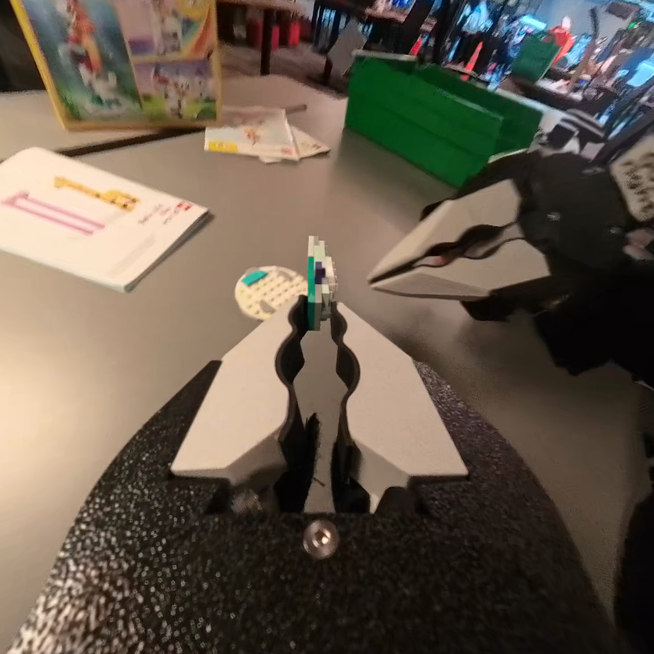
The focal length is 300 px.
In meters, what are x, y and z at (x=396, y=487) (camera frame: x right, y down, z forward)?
(0.015, 0.034, 0.063)

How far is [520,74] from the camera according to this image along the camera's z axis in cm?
306.0

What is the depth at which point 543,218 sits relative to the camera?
0.589ft

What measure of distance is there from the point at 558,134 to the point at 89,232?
169.1 centimetres

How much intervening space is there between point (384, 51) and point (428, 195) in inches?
183.84

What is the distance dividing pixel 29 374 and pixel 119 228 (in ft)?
0.466

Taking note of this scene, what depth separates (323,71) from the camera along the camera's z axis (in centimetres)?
425.8

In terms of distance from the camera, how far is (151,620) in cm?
3.9

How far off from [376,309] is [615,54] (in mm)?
5687

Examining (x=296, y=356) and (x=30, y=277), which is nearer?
(x=296, y=356)

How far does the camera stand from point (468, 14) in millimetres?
4712

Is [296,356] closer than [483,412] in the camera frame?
Yes

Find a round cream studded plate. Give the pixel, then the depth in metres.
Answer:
(267, 292), 0.240 metres

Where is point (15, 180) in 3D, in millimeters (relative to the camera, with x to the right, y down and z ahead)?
(-272, -128, 253)

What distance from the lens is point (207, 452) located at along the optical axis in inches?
2.59

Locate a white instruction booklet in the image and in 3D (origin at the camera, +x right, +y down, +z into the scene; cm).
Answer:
(76, 214), at (-21.2, -9.5, 24.7)

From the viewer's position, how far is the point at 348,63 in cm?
362.2

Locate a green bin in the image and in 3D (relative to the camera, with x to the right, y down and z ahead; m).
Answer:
(431, 119), at (0.160, -0.319, 0.468)

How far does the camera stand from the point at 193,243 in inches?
10.48

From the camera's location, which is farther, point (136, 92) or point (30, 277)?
point (136, 92)
